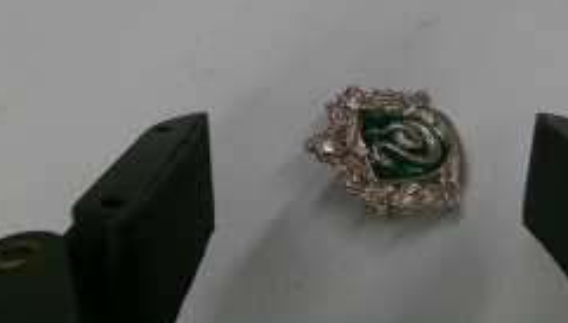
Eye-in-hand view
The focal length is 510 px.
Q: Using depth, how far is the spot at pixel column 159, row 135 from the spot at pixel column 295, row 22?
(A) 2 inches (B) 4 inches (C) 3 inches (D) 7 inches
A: (C) 3 inches
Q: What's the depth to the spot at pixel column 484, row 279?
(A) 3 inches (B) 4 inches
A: (B) 4 inches
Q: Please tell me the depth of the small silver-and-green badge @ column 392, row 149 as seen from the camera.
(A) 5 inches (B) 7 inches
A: (A) 5 inches
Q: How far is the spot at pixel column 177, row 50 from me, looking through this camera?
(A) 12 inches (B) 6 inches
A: (B) 6 inches
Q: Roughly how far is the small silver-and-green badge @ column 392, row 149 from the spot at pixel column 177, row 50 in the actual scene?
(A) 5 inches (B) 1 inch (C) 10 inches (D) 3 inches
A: (D) 3 inches
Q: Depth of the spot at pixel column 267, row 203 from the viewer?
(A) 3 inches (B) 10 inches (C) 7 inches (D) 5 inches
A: (D) 5 inches
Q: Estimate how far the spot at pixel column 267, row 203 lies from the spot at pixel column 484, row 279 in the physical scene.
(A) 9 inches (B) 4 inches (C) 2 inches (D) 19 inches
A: (C) 2 inches
